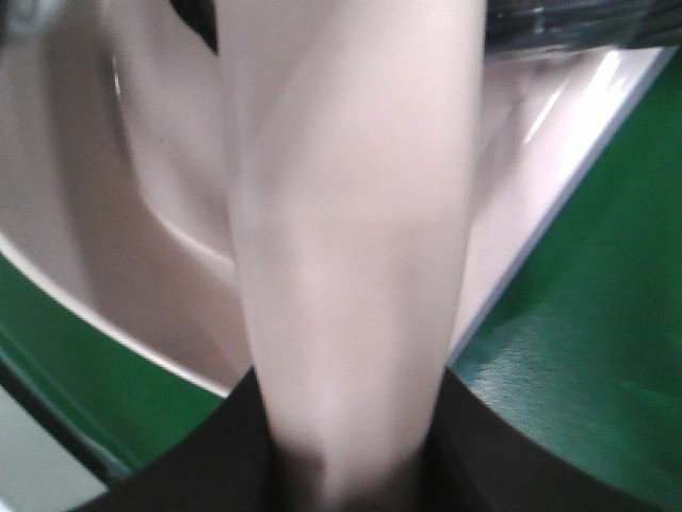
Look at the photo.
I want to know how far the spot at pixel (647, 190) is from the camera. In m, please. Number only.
0.170

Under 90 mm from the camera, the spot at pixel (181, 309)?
No.

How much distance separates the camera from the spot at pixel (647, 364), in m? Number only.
0.182

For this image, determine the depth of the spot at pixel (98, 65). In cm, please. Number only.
19.0

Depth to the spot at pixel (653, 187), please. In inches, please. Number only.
6.7

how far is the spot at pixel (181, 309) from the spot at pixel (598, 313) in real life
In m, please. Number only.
0.144

